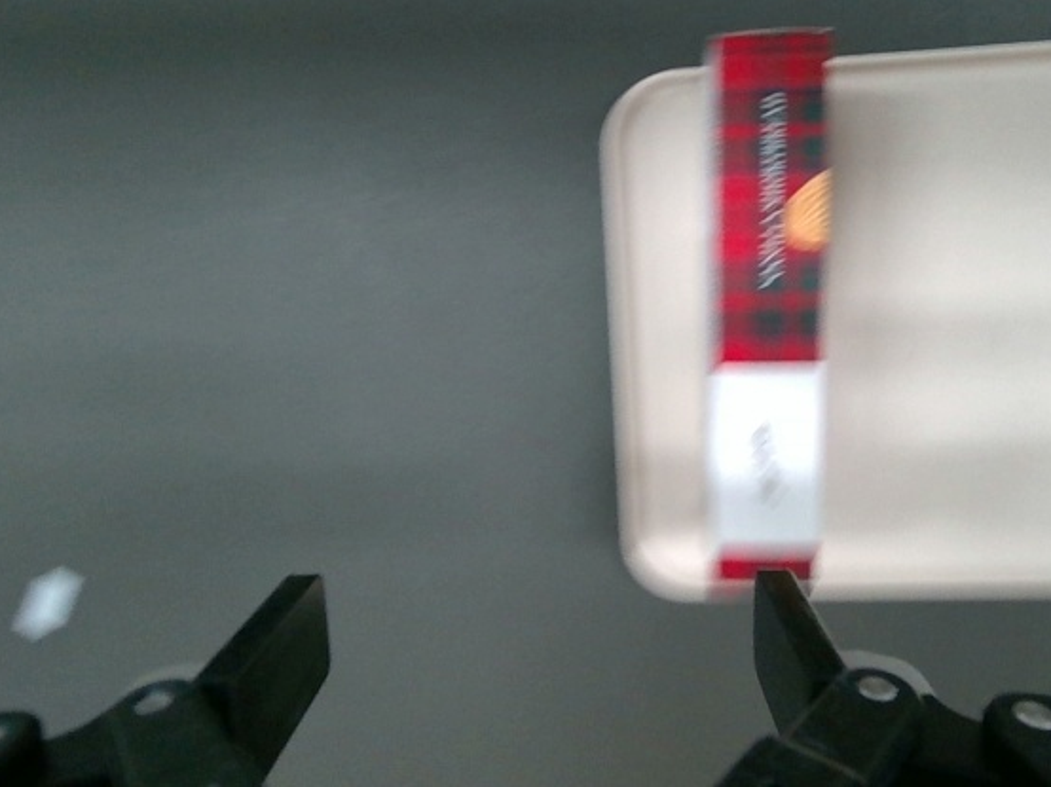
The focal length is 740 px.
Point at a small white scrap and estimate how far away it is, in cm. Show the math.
Position in the image: (50, 596)
Endpoints: (24, 594), (70, 613)
Size in the image = sqrt((70 - 24)^2 + (613 - 594)^2) = 50 px
Real size ≈ 3.0 cm
Distance from the camera = focal length * real size / size in the image = 740 * 3.0 / 50 = 44.4 cm
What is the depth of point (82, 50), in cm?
39.0
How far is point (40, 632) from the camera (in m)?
0.443
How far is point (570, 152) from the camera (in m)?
0.373
